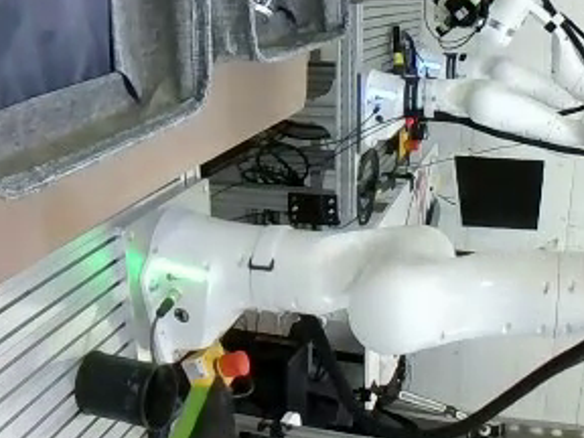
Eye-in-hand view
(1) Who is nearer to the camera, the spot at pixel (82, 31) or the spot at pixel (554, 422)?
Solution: spot at pixel (82, 31)
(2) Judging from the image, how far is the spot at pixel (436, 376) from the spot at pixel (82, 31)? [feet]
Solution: 12.0
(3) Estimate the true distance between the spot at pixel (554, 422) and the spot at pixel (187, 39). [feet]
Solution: 12.5
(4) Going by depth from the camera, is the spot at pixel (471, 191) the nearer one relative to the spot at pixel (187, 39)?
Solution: No
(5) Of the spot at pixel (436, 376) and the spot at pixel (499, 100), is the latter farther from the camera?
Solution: No
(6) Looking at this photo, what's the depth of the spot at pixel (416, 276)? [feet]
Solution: 2.8
